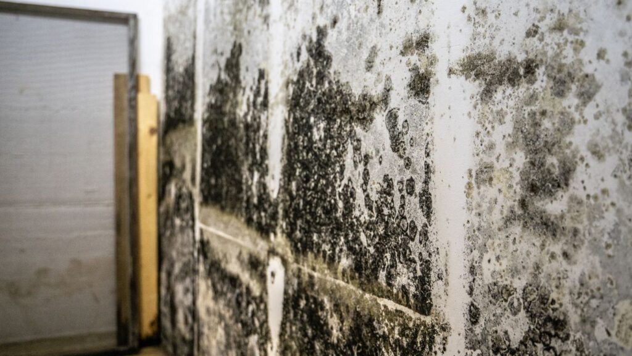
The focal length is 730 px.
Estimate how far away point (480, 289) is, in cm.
148.4
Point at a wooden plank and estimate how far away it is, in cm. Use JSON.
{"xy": [122, 207], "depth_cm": 289.5}
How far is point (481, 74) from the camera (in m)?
1.485
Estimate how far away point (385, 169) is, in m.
1.641
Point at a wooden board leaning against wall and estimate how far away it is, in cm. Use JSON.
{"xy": [145, 207], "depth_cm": 291.0}
